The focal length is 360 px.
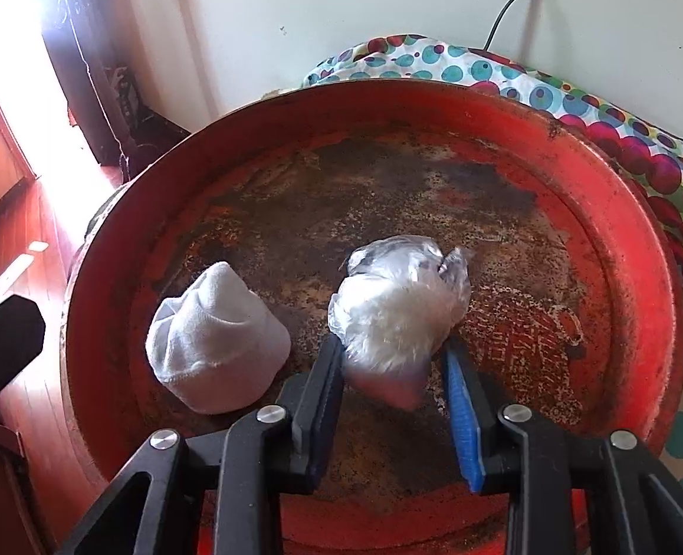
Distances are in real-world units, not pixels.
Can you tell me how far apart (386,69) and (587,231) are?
0.286 metres

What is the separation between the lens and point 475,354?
15.2 cm

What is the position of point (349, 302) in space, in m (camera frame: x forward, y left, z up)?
(0.122, -0.003, -0.009)

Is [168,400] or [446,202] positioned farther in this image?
[446,202]

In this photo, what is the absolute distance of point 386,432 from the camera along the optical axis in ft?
0.453

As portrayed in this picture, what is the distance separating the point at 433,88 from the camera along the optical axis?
9.66 inches

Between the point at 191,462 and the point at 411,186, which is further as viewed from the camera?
the point at 411,186

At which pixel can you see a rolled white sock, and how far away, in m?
[216,341], 0.123 m

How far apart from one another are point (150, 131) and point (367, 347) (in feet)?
6.655

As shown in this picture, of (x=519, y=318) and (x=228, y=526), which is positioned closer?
(x=228, y=526)

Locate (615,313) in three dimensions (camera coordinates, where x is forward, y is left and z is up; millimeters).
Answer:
(147, -139, -21)

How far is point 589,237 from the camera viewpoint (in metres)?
0.178

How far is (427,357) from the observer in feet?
0.352

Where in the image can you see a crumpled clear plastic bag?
[399,299]

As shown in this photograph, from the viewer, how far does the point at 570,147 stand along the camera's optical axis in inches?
7.32

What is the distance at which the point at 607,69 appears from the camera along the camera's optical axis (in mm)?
254

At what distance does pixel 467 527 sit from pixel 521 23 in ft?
1.470

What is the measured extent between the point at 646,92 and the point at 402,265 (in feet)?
1.169

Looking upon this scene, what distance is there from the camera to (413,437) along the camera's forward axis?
0.135m

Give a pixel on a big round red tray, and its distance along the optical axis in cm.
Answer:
(658,276), 12.0 cm
